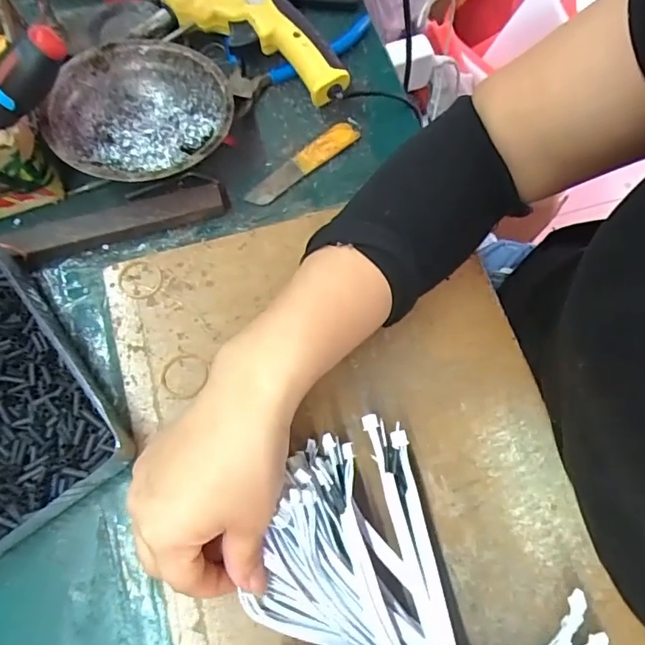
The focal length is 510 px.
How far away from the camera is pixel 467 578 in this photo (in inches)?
11.67

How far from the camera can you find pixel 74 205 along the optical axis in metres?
0.37

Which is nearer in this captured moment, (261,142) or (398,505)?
(398,505)

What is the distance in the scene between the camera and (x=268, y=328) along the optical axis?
260mm

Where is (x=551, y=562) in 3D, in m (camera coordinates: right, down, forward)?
(0.136, 0.143, 0.301)

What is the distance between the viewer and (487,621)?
0.29 meters

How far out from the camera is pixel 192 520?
230 millimetres

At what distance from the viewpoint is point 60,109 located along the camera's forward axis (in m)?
0.36

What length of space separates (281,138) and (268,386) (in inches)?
9.00

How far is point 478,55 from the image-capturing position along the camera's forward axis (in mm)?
905

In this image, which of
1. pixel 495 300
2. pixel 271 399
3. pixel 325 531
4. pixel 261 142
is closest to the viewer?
pixel 271 399

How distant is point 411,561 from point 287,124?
1.068 feet

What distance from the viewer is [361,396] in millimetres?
328

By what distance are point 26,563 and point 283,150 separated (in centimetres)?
32.3

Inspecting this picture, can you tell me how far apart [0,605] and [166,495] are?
148mm

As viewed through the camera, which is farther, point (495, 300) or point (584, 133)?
point (495, 300)

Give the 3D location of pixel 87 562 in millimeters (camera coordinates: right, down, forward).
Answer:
(-138, 141, 296)

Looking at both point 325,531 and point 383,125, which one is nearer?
point 325,531

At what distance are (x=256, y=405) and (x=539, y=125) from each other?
21.0cm

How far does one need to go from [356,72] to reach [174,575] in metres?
0.39

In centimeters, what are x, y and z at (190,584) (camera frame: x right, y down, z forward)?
(-6.5, 13.0, 25.0)

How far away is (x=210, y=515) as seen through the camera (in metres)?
0.23

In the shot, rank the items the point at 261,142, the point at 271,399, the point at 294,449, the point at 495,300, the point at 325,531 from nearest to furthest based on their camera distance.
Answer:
the point at 271,399, the point at 325,531, the point at 294,449, the point at 495,300, the point at 261,142
